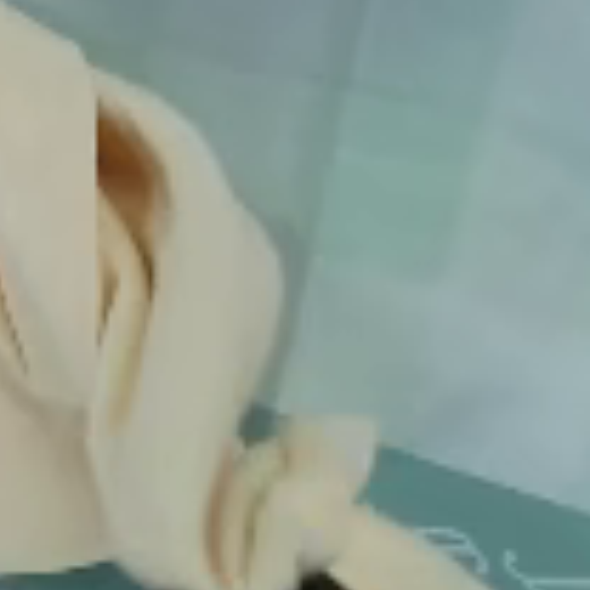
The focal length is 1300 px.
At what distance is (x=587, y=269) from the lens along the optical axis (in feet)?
0.92

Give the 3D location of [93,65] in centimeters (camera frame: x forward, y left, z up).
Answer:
(30.9, 4.8, 5.5)

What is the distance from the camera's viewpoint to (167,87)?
0.30 metres

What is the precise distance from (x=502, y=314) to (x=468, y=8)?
66 mm

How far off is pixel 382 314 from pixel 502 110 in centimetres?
5.3

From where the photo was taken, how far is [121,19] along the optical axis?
0.30 metres

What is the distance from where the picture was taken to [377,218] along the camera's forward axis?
29.3cm

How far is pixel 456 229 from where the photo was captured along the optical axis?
0.29 meters

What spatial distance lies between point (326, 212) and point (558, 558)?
0.309 ft

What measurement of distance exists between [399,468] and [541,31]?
10.3cm

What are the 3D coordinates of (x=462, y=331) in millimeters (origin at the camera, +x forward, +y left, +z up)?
(292, -37, -8)

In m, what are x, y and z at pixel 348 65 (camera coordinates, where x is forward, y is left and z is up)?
(0.288, -0.012, 0.050)

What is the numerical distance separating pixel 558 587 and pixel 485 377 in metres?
0.05

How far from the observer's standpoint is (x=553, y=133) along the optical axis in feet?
0.91

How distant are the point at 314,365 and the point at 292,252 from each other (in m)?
0.03

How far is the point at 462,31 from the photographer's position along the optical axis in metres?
0.28

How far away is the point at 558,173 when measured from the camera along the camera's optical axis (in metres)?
0.28

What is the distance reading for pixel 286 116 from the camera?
295mm
